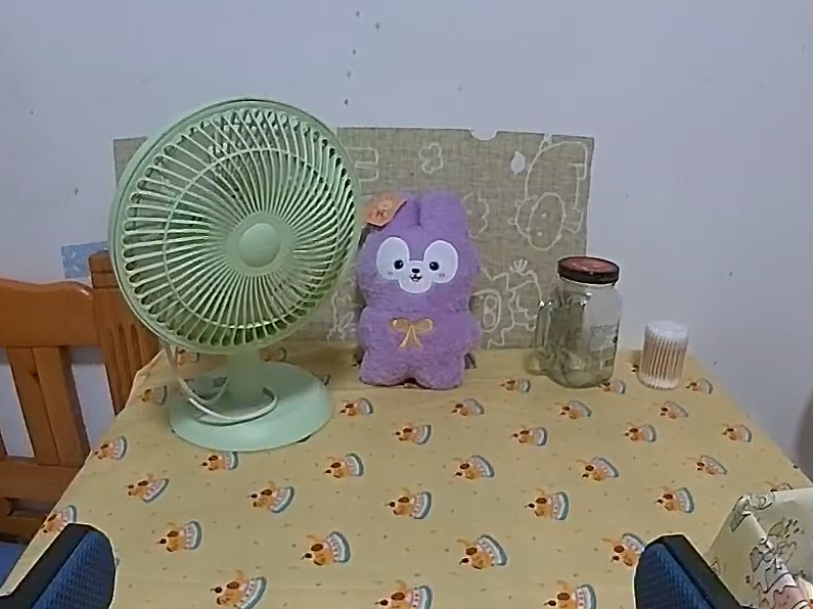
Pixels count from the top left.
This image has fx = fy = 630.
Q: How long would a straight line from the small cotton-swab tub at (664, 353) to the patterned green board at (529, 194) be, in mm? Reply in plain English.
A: The direct distance between the small cotton-swab tub at (664, 353) and the patterned green board at (529, 194) works out to 253mm.
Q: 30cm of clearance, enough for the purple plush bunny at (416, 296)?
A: yes
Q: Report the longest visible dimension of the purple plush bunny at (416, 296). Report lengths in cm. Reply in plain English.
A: A ruler laid along the purple plush bunny at (416, 296) would read about 22.6cm.
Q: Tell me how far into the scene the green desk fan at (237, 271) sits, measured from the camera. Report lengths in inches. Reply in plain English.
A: From the viewpoint of this photo, the green desk fan at (237, 271) is 19.0in away.
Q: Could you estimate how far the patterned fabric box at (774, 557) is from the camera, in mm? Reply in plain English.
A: From the viewpoint of this photo, the patterned fabric box at (774, 557) is 285mm away.
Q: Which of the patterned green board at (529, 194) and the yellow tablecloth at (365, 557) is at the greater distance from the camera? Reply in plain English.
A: Measured from the camera, the farther of the patterned green board at (529, 194) and the yellow tablecloth at (365, 557) is the patterned green board.
